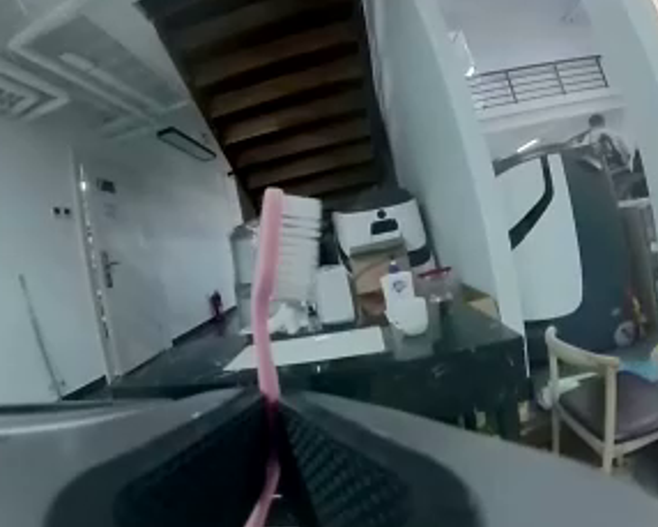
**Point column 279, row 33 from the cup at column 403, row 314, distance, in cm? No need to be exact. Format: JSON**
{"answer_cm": 200}

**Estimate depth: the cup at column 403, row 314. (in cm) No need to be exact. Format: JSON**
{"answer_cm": 89}

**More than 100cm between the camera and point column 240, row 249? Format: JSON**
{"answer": true}

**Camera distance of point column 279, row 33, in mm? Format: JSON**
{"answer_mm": 1945}

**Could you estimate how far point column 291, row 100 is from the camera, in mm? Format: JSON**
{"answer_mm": 2384}

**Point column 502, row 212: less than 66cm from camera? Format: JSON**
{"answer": false}

